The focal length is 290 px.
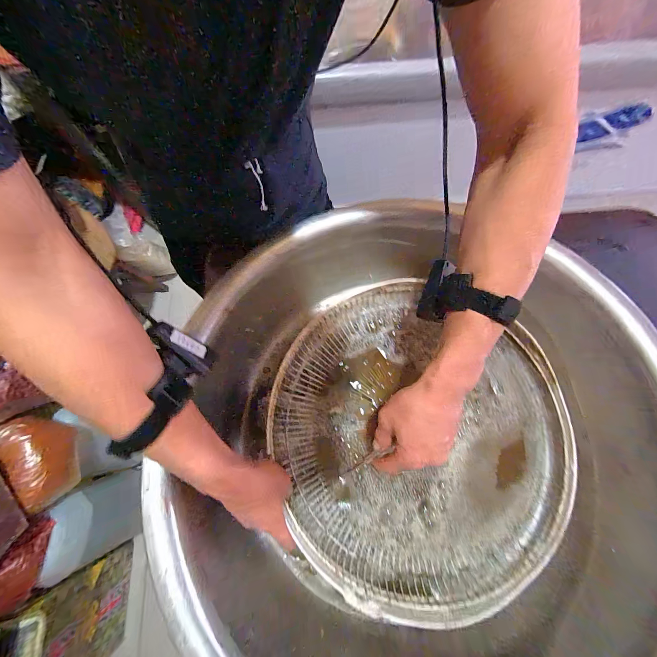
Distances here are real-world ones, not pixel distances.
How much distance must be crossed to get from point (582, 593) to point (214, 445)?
521mm

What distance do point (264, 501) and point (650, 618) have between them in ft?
1.512

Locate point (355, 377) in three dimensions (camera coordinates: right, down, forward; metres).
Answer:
(0.047, 0.084, 0.494)

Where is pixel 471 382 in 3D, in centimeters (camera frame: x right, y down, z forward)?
(14.3, 5.4, 28.8)

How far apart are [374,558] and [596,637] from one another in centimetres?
27.9

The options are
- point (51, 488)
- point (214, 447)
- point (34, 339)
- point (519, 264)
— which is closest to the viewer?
point (34, 339)

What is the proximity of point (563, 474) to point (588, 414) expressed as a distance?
3.74 inches

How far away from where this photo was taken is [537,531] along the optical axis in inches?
16.13

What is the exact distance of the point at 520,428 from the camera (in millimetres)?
463

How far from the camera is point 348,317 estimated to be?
0.512 metres

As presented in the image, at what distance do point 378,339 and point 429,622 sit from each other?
1.227 feet

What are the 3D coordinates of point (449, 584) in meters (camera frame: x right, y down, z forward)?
(0.164, 0.346, 0.391)

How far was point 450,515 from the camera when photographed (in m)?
0.426

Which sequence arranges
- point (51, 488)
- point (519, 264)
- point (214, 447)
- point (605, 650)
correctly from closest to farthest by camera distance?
point (519, 264) < point (214, 447) < point (605, 650) < point (51, 488)

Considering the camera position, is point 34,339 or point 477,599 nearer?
point 34,339

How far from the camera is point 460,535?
419 mm

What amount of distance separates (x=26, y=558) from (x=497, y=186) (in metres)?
1.139

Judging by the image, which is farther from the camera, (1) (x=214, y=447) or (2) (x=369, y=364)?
(2) (x=369, y=364)

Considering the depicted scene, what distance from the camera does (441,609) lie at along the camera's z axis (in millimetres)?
363

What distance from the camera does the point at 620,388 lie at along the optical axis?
1.250 feet

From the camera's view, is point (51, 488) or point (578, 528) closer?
point (578, 528)

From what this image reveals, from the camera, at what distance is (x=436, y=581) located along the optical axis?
39.5 cm

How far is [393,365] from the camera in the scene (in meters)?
0.498
